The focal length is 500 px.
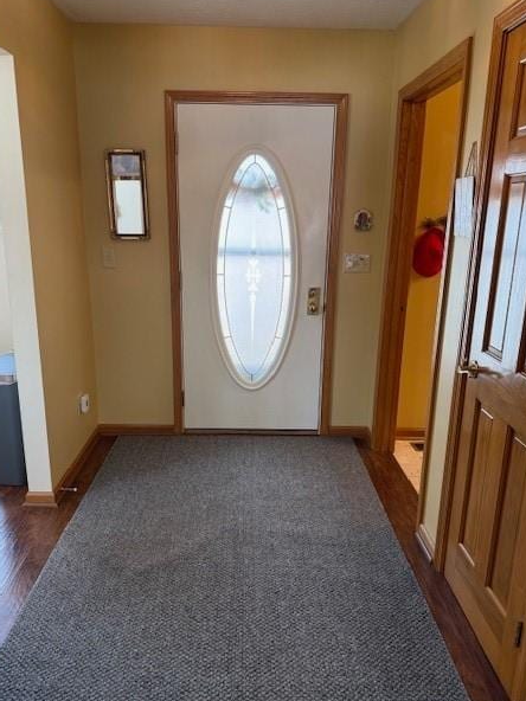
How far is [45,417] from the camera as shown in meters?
2.48

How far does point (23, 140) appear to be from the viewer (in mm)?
2174

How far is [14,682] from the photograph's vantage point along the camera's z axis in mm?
1601

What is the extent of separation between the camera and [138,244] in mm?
3087

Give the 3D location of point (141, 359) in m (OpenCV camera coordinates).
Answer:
(-0.80, 0.06, 3.28)

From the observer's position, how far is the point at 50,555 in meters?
2.20

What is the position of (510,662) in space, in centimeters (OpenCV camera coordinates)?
(76, 96, 155)

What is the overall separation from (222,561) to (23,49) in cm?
240

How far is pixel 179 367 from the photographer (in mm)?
3272

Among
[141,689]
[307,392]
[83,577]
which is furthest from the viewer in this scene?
[307,392]

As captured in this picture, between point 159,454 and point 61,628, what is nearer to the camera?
point 61,628

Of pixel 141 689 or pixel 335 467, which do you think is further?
pixel 335 467

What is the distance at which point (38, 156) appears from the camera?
7.68 feet

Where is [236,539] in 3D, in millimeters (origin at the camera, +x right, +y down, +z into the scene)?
(-125, 878, 2329)

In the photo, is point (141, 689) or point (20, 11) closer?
point (141, 689)

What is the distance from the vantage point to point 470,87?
6.20ft

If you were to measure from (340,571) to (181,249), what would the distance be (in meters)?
2.02

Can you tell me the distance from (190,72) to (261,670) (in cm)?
294

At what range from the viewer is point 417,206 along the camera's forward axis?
3.07 meters

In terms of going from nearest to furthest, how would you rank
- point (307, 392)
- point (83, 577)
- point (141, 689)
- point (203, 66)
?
point (141, 689) < point (83, 577) < point (203, 66) < point (307, 392)

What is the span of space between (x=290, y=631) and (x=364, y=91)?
2800mm

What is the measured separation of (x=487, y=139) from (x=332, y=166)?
55.6 inches

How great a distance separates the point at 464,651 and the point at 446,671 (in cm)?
13
